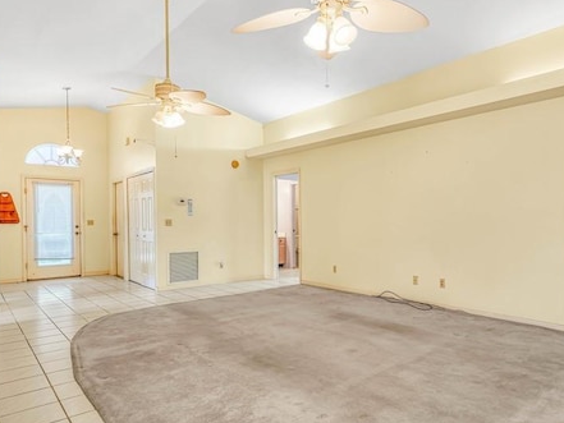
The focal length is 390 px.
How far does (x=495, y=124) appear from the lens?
450 centimetres

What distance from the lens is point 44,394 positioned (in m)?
2.99

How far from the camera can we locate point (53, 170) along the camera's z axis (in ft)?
29.3

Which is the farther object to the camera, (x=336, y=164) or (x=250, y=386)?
(x=336, y=164)

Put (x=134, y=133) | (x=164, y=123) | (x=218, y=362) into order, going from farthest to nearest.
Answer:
(x=134, y=133), (x=164, y=123), (x=218, y=362)

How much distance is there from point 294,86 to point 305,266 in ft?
10.7

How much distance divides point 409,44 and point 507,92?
1.31 m

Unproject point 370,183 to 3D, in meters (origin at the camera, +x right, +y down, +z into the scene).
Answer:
(1.42, -0.44, 6.15)

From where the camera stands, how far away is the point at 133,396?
9.32ft

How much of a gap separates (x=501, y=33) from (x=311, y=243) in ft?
14.8

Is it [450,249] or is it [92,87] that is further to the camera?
[92,87]

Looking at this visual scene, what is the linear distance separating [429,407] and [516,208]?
2.90 m

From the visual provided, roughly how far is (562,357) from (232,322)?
3.43m

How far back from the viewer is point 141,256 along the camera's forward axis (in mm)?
7841

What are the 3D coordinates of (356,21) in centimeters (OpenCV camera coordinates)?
(49, -124, 256)

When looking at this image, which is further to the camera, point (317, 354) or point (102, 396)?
point (317, 354)

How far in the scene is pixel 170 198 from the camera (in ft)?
23.6

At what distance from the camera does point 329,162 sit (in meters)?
6.93

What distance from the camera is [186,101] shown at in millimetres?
4468

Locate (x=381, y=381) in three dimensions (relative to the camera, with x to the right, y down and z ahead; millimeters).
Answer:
(759, 1285, 2862)

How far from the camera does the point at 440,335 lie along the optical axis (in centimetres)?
390

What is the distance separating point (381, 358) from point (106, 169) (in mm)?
8068

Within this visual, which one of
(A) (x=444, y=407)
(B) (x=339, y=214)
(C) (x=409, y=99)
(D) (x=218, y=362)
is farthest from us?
(B) (x=339, y=214)
